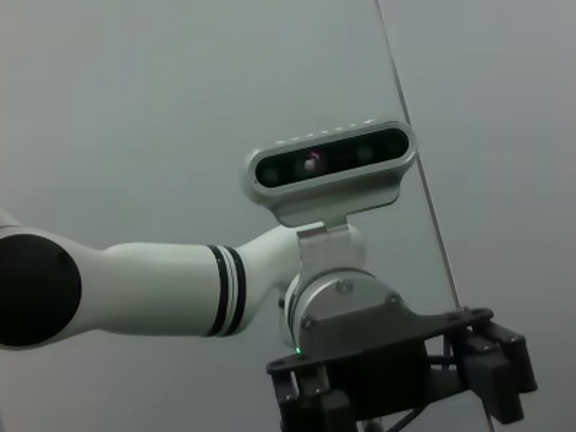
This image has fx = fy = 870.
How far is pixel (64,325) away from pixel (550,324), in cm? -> 45.2
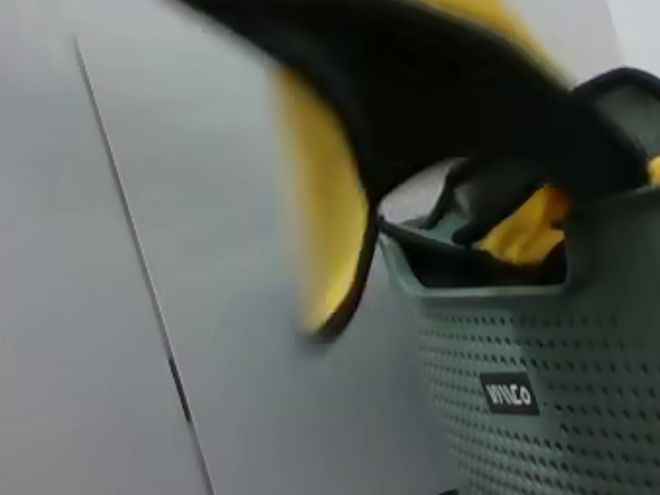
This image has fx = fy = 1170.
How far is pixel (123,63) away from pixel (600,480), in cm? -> 40.5
